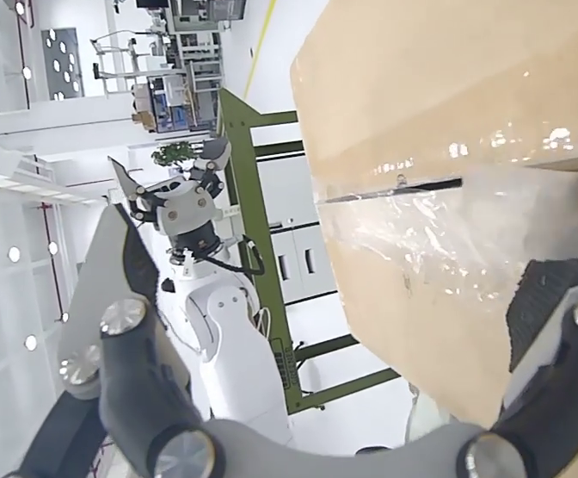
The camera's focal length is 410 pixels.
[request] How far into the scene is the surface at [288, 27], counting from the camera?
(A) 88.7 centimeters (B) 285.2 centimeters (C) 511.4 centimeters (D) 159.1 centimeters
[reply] (B) 285.2 centimeters
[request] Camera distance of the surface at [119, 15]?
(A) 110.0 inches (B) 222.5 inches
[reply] (B) 222.5 inches
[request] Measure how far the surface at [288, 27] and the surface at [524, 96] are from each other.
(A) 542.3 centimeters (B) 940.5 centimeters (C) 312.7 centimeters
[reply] (C) 312.7 centimeters
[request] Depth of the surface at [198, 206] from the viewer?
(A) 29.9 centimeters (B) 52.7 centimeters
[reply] (B) 52.7 centimeters
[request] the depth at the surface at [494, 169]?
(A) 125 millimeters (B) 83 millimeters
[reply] (A) 125 millimeters
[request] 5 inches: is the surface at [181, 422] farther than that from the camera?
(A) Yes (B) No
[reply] (B) No
